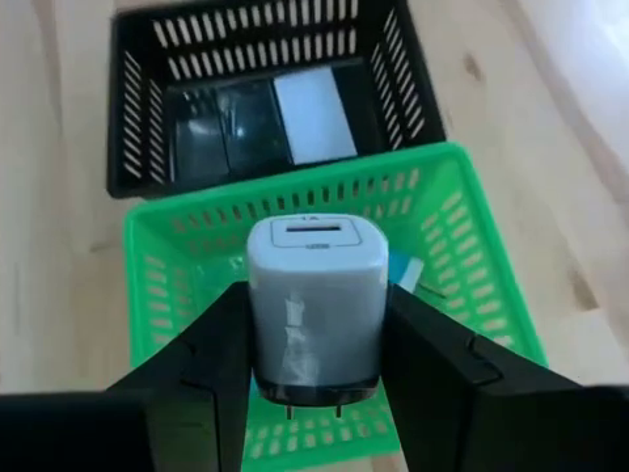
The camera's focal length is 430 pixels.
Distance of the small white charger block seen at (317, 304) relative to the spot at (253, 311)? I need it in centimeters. 1.4
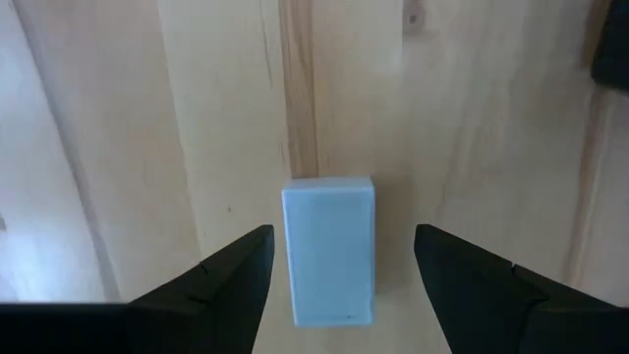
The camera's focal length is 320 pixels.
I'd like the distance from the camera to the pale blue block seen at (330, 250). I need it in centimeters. 12.5
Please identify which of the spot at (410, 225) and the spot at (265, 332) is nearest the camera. spot at (410, 225)
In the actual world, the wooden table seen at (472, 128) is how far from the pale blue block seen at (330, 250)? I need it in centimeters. 7.3
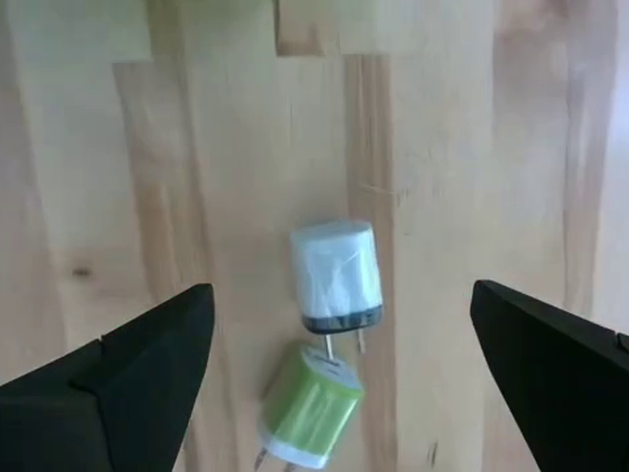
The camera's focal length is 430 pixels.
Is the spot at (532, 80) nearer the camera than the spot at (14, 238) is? No
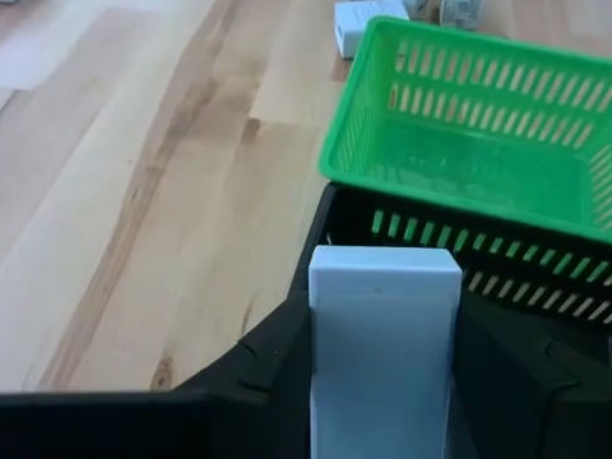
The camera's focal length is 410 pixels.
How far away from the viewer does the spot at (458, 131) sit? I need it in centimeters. 24.6
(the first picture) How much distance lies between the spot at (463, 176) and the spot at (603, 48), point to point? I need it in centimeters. 16.9
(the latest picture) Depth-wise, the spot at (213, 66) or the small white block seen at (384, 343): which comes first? small white block seen at (384, 343)
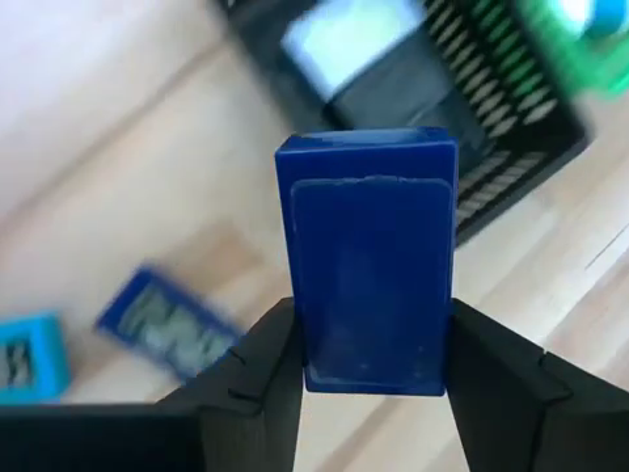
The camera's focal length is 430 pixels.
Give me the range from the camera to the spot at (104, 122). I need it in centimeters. 19.5
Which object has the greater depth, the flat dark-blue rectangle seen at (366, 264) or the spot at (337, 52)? spot at (337, 52)
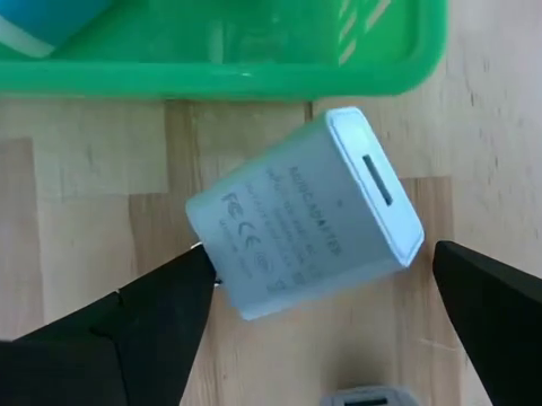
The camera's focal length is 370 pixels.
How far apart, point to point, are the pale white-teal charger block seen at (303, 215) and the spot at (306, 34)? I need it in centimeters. 6.1
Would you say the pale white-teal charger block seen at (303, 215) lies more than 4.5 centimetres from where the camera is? Yes
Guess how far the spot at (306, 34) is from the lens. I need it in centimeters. 11.0
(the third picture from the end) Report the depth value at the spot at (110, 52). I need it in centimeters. 29.2
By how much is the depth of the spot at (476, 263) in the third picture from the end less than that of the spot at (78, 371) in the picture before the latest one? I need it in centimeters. 2.8
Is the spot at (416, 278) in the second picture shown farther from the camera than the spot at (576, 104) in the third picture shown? No
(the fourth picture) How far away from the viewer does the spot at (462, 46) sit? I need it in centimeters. 21.1
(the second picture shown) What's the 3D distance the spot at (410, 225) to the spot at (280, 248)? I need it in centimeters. 5.8
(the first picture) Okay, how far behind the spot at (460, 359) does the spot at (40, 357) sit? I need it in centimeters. 14.7
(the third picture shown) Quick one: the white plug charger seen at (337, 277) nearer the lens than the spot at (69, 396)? No
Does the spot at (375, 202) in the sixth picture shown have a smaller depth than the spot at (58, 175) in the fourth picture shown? Yes
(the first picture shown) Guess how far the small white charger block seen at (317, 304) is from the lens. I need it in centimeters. 8.4
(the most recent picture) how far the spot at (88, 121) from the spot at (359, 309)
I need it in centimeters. 10.4
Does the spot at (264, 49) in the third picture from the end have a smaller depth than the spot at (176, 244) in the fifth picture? No
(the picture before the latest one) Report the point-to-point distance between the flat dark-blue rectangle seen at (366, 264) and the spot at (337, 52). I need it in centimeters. 14.3
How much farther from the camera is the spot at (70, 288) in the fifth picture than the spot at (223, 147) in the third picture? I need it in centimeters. 3.6
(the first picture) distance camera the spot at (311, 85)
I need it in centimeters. 24.6
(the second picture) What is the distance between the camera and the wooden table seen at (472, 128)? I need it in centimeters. 12.3
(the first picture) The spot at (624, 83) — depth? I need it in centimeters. 26.5
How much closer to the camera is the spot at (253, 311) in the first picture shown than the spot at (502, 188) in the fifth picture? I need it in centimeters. 9.2
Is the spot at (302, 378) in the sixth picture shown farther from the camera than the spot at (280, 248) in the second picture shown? No
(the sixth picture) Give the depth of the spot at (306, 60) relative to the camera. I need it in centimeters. 11.0
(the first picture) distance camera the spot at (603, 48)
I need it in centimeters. 27.3
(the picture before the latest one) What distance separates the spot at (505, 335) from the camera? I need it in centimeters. 8.1
